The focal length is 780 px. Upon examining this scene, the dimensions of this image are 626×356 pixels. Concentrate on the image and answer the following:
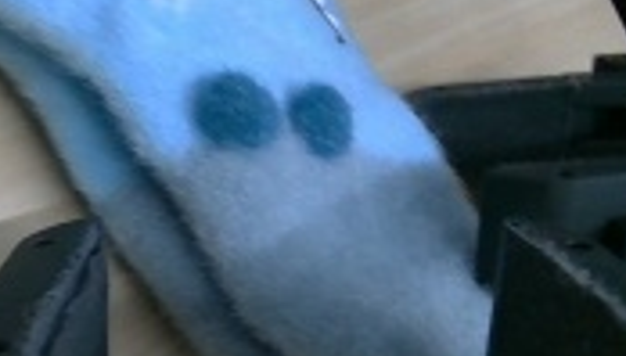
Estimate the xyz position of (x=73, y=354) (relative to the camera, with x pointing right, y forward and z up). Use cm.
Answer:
(-2.4, 7.4, -1.7)

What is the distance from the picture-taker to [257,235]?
4.29 inches

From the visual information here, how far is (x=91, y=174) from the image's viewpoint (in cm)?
10.8

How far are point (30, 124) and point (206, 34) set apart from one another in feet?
0.095

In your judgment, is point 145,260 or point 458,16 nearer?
point 145,260

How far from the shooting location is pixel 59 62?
106 mm

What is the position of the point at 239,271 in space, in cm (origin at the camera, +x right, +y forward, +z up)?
(-1.0, 10.7, -1.3)

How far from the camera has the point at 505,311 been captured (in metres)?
0.095

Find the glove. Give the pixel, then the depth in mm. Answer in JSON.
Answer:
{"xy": [228, 138], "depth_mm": 109}

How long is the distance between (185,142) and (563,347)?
54 mm

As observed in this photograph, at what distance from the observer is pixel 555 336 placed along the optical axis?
0.085 metres

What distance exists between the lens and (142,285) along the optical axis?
0.116m

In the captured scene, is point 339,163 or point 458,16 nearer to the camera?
point 339,163

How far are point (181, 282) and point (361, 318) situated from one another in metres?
0.027

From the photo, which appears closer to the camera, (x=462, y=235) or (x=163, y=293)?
(x=163, y=293)

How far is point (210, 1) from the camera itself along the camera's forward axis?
0.392 feet

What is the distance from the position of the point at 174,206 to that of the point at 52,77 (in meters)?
0.025

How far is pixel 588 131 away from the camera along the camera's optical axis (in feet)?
0.605
